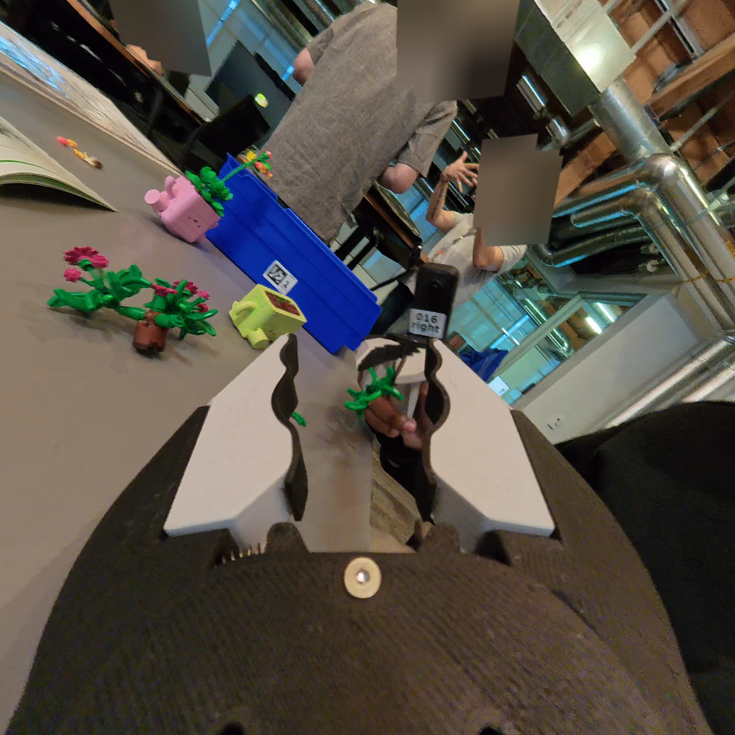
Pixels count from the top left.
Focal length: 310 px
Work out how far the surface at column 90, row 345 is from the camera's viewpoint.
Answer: approximately 15.7 centimetres
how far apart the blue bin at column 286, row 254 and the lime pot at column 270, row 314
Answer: approximately 17.8 centimetres
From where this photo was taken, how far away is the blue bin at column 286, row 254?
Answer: approximately 42.6 centimetres
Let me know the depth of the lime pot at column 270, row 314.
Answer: approximately 28.5 centimetres
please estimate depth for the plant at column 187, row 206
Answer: approximately 32.5 centimetres
